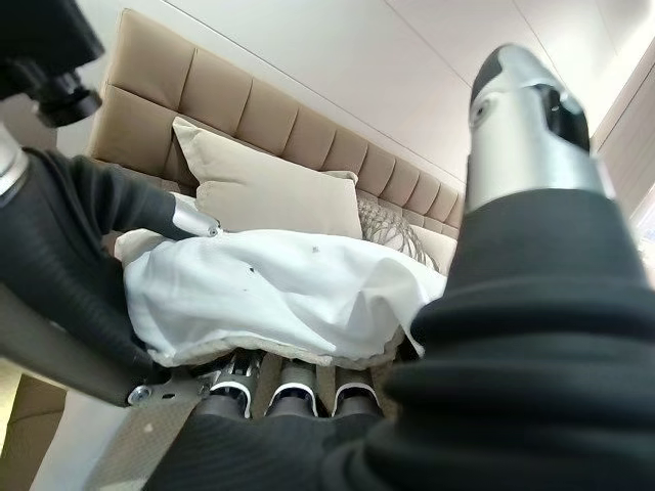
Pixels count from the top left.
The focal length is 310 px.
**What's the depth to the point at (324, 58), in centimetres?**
126.6 cm

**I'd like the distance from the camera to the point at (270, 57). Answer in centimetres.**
117.1 cm

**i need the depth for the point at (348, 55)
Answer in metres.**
1.303 m

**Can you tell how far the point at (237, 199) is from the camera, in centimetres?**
90.4 cm

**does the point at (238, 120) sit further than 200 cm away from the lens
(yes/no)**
no

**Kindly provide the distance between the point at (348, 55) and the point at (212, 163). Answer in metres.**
0.766 m

